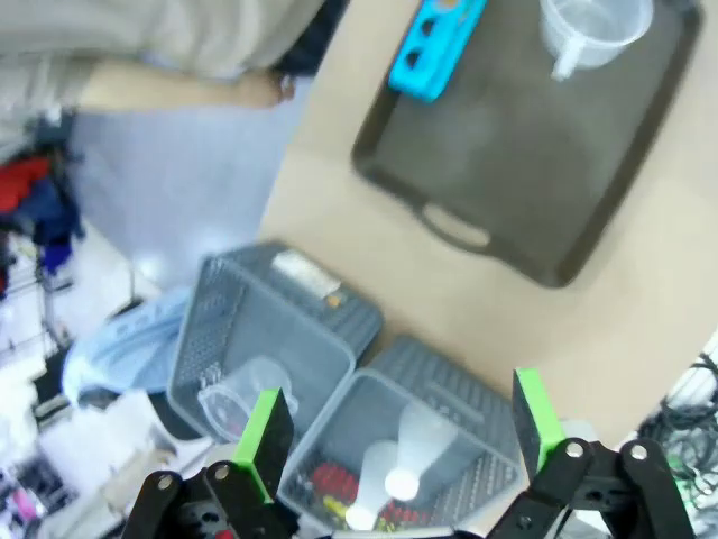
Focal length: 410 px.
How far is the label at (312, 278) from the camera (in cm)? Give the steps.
Physical span ≈ 9.0 cm
Endpoints: (278, 254), (333, 293)
Span in the image = sqrt((333 - 278)^2 + (293 - 254)^2) = 67 px
Depth = focal length * physical span / span in the image = 410 * 9.0 / 67 = 55.1 cm
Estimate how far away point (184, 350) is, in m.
0.55
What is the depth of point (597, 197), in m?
0.39
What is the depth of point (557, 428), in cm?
9.6
